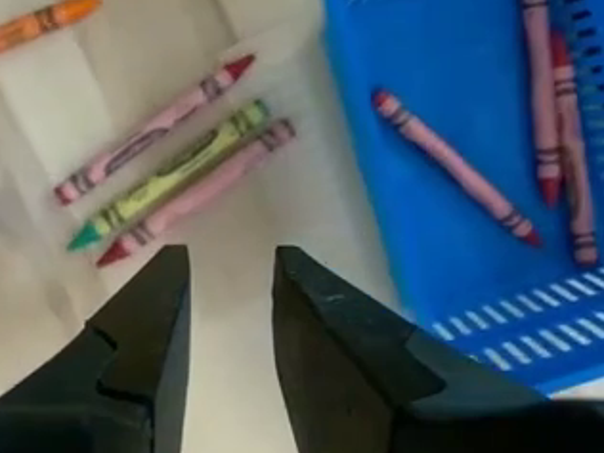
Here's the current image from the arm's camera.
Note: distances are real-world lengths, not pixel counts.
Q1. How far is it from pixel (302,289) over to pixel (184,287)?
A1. 0.7 inches

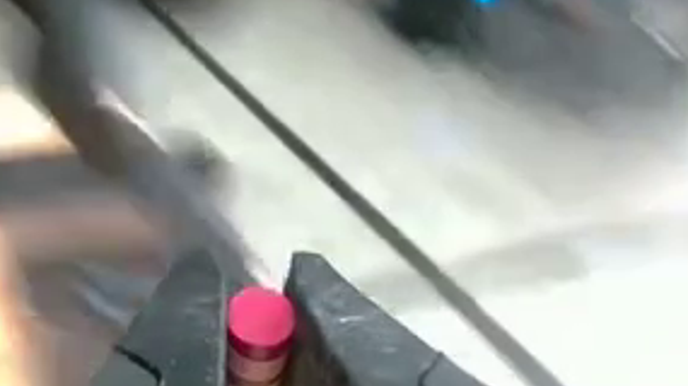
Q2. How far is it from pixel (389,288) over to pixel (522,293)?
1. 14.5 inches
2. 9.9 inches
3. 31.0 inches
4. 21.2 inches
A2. 1

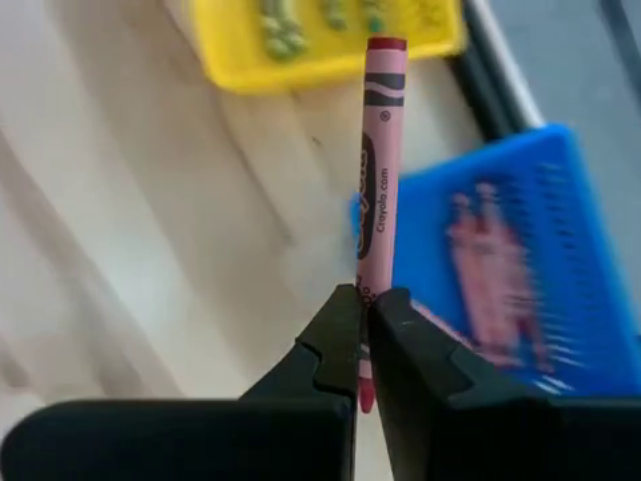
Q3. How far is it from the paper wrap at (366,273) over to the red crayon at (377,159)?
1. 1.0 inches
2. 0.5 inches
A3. 1

